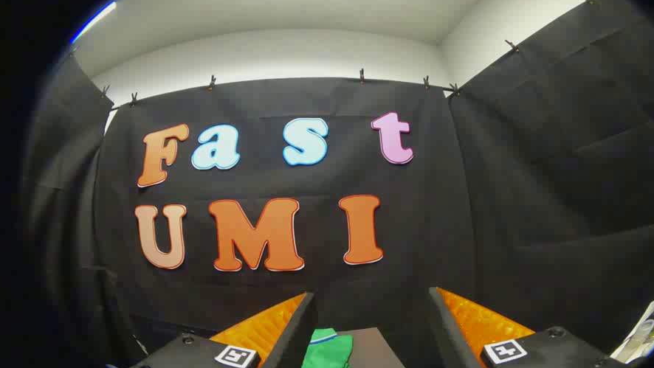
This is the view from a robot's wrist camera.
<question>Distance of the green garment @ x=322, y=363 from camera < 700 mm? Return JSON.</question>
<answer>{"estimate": true}</answer>
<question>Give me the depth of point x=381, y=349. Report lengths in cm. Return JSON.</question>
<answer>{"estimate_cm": 43.7}</answer>
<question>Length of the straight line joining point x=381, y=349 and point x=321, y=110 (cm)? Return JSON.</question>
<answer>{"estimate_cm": 108.3}</answer>
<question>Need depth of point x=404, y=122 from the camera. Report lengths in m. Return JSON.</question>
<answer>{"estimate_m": 1.093}</answer>
